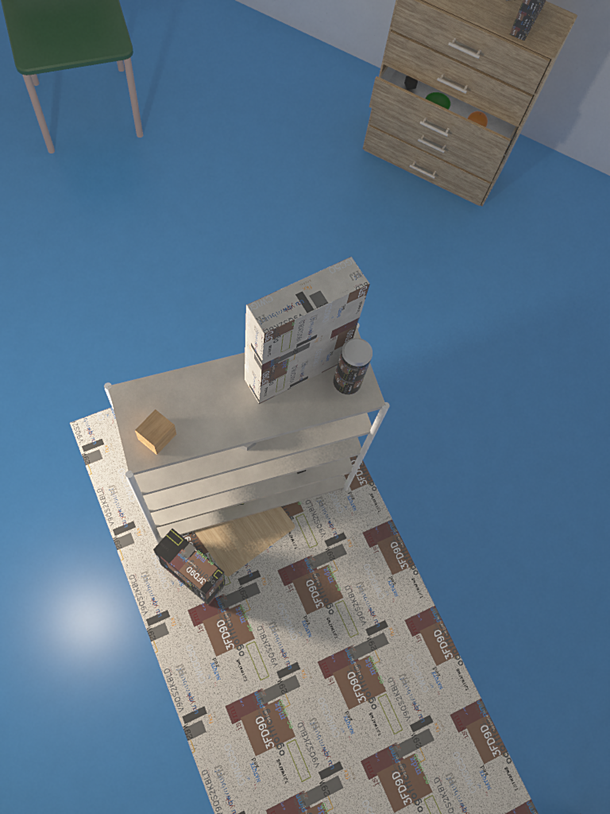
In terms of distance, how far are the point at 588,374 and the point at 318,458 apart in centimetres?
182.6

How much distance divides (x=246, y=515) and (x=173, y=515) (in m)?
0.220

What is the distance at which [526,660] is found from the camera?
264.6cm

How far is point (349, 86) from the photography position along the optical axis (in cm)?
353.3

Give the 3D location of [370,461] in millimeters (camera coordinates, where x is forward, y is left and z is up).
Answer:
(2867, -246, -204)

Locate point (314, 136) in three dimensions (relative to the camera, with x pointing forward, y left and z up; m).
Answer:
(3.409, -0.044, 1.206)

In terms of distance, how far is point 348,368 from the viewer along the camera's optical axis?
130.8cm

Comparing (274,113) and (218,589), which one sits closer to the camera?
(218,589)

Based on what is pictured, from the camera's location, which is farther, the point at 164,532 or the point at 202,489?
the point at 164,532

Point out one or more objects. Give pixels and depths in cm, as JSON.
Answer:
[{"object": "box", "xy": [302, 328], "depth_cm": 119.0}, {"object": "can", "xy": [352, 366], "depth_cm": 129.3}]

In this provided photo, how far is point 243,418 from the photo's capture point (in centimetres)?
137.7

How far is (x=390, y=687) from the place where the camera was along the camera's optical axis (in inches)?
69.49

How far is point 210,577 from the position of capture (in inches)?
64.39

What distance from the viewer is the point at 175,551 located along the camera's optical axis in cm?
165.0

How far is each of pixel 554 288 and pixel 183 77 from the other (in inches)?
74.92

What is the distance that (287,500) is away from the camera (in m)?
1.895

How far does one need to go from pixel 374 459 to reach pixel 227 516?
1.102 meters
